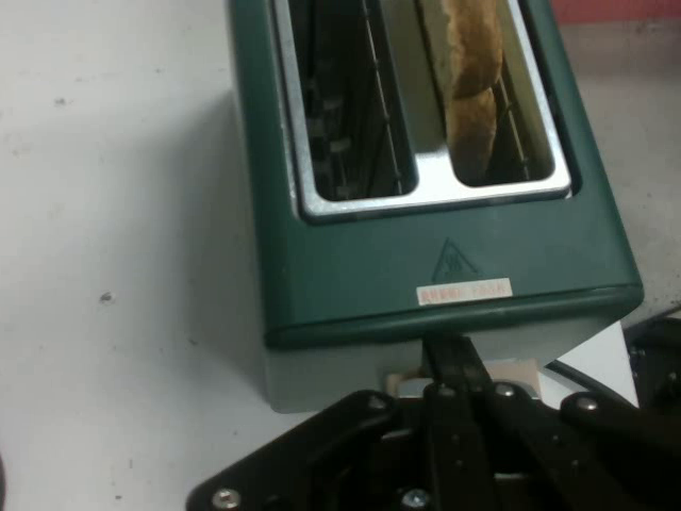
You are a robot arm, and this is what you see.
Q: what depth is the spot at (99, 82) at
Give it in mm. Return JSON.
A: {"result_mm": 417}
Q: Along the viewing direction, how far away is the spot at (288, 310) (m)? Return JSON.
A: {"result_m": 0.199}
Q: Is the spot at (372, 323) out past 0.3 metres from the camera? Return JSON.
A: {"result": false}
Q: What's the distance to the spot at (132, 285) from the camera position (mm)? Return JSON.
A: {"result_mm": 365}
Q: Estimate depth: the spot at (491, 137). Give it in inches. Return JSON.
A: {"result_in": 8.9}
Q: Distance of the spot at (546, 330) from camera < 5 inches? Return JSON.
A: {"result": false}
